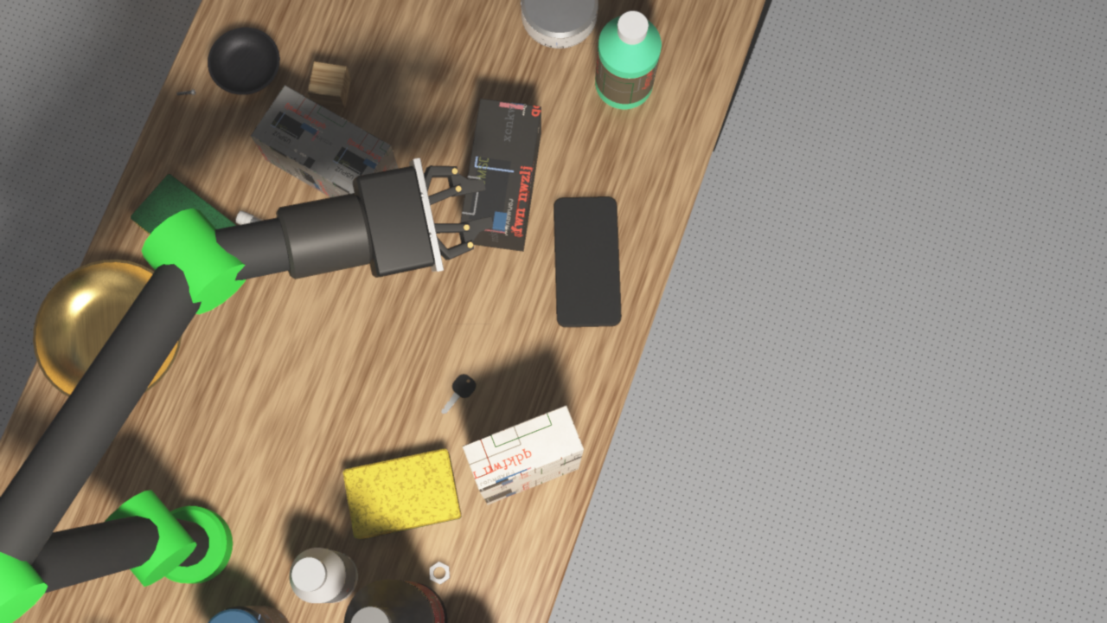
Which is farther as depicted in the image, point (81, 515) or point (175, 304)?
point (81, 515)

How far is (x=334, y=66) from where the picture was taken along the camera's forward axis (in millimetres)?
1364

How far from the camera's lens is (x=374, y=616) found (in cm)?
97.9

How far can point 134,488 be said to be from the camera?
1.298 metres

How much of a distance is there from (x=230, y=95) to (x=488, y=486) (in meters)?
0.562

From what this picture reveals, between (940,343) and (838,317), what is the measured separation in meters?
0.170

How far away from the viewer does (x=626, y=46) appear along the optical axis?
4.192 feet

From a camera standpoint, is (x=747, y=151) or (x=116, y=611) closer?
(x=116, y=611)

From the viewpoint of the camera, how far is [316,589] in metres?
1.153

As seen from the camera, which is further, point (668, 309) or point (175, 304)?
point (668, 309)

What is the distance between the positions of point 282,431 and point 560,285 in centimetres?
32.8

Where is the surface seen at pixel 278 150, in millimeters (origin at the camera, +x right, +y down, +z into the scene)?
(-283, -166, 1300)

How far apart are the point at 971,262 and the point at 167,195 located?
134.1 cm

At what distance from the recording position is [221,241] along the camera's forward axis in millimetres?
999

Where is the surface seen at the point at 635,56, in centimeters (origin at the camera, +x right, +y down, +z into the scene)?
(8.3, -25.9, 128.5)

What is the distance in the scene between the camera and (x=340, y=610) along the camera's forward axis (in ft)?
4.175

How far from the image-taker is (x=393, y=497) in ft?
4.150
